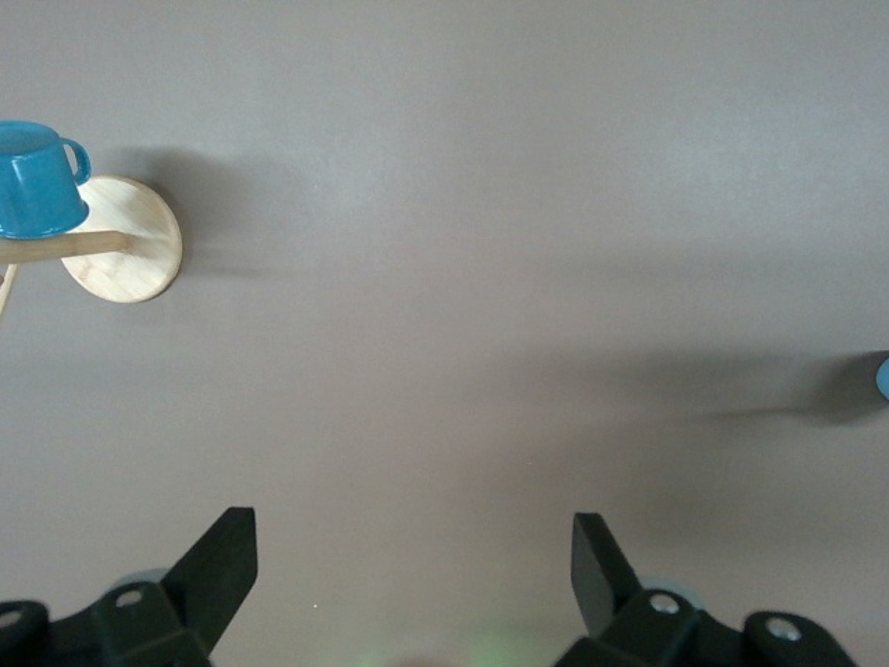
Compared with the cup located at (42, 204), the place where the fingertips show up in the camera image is lower.
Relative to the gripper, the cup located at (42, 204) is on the left.
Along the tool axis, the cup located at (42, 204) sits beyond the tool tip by 11 in.
